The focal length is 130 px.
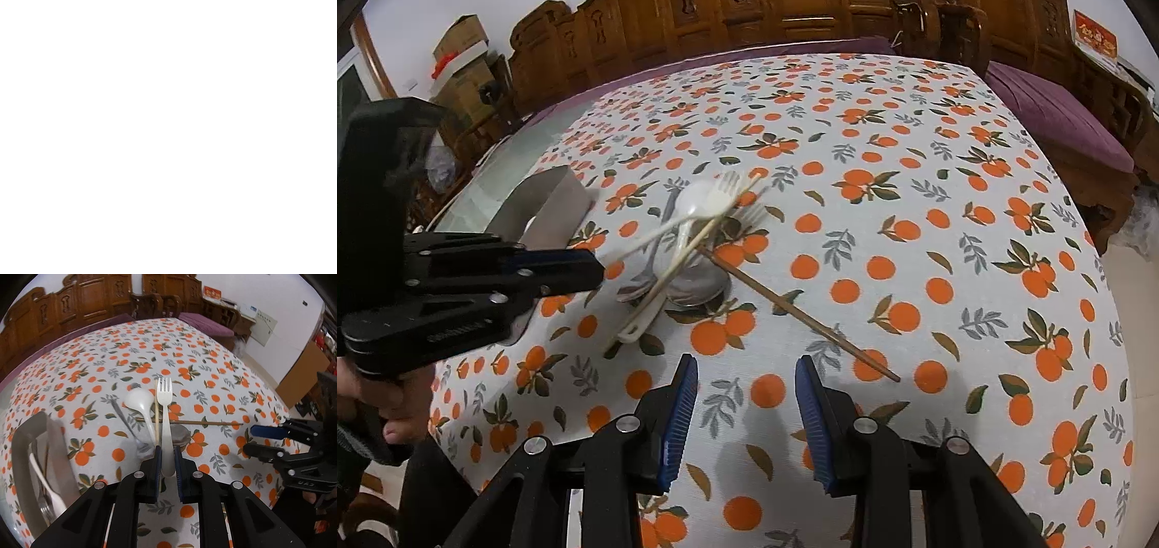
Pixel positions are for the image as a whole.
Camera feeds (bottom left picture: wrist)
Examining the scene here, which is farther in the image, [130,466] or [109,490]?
[130,466]

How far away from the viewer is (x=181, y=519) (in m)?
0.140

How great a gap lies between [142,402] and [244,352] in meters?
1.849

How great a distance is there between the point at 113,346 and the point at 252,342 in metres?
1.739

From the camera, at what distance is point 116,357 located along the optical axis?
0.988ft

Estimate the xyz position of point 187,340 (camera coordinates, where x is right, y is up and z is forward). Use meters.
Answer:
(0.068, 0.272, 0.398)

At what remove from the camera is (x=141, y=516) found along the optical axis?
0.138 meters

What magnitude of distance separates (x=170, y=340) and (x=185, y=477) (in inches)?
16.78

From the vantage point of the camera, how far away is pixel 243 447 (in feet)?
0.442

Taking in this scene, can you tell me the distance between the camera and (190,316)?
0.904 metres

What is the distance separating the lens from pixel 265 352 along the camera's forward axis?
113.6 centimetres

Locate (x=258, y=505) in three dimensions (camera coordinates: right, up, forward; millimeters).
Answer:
(47, -46, 43)

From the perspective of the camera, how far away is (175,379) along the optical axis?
27.8 centimetres

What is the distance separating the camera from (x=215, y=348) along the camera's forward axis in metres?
0.397

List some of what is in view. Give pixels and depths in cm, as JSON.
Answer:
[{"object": "white fork", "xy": [165, 419], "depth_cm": 15.8}]

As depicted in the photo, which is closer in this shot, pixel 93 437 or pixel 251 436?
pixel 93 437

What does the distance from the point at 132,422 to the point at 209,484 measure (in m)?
0.170

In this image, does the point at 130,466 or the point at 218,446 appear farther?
the point at 218,446
